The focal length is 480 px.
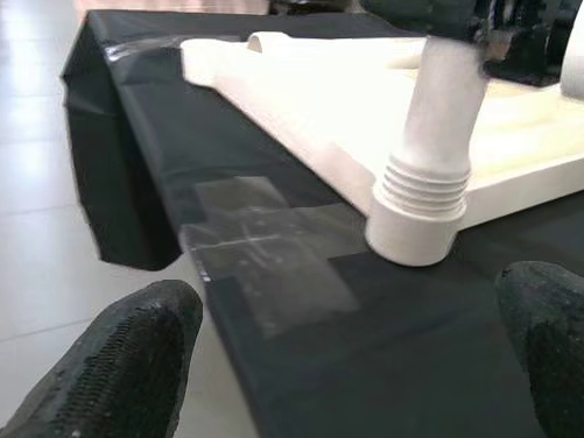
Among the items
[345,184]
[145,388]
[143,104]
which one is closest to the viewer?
[145,388]

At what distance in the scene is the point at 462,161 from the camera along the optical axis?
24.6 cm

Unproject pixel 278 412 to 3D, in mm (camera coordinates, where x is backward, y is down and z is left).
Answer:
(-197, 82, 6)

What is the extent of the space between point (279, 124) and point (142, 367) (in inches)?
13.78

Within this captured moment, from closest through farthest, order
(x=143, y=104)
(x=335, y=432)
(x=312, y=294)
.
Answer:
(x=335, y=432) < (x=312, y=294) < (x=143, y=104)

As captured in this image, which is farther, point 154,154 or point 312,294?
point 154,154

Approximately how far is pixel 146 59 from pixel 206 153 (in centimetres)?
22.8

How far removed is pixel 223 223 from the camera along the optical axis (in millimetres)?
305

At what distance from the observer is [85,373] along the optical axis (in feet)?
0.220

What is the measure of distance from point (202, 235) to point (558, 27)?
213 mm

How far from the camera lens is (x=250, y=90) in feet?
1.454

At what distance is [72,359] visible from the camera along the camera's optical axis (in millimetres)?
70

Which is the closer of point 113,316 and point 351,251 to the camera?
point 113,316

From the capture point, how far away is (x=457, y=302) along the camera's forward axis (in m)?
0.259

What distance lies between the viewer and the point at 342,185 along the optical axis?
0.344 metres

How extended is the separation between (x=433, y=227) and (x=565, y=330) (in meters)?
0.194

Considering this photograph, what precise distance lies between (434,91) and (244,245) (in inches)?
5.37

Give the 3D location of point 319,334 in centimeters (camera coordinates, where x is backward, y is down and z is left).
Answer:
(-23.0, 5.7, -1.4)

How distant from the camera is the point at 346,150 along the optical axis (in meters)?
0.333

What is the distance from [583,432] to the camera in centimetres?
6.8

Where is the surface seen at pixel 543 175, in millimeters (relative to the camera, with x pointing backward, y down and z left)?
(-331, -31, -180)

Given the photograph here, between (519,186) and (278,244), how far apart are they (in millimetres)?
172
